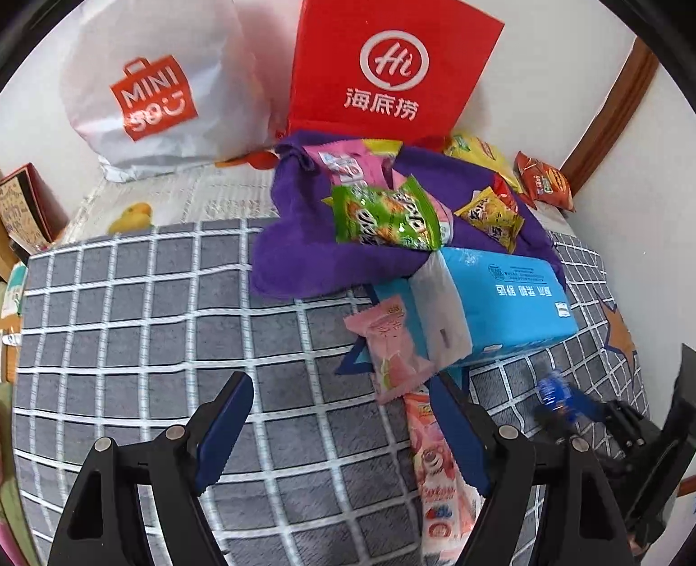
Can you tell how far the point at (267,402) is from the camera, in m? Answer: Close to 0.164 m.
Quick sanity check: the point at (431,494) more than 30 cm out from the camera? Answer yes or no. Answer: no
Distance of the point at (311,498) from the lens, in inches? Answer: I'd estimate 5.2 in.
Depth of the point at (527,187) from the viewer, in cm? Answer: About 47.7 cm from the camera.
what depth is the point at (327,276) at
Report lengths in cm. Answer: The camera is 19.8 cm from the point at (327,276).
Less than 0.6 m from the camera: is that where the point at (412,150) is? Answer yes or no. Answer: yes
